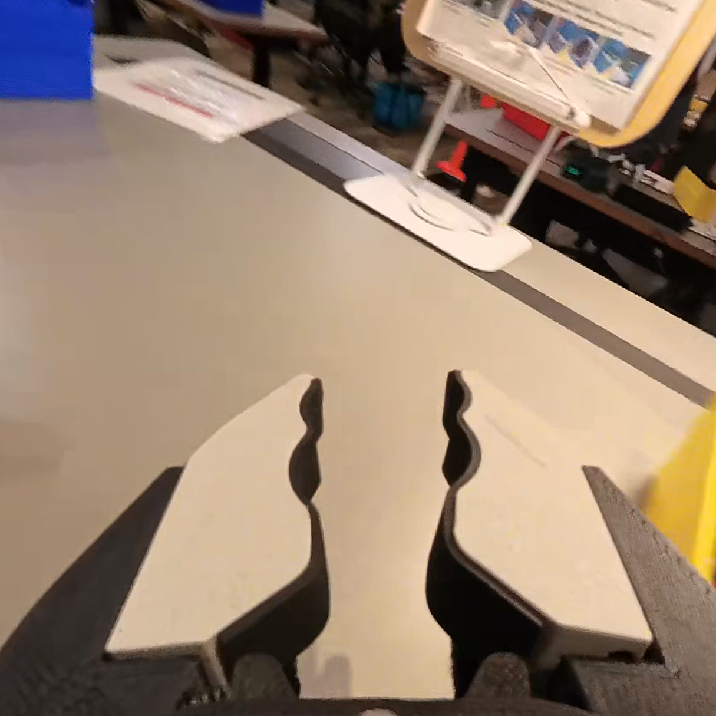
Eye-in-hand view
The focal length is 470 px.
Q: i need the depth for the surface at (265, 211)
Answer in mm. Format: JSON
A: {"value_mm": 543}
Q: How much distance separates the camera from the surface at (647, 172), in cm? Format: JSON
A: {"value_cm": 197}
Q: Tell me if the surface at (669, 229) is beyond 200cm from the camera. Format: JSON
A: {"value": false}
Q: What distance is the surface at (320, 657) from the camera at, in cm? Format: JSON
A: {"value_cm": 21}
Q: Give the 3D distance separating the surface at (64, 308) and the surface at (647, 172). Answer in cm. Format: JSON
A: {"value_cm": 225}
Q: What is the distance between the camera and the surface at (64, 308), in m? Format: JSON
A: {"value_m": 0.36}
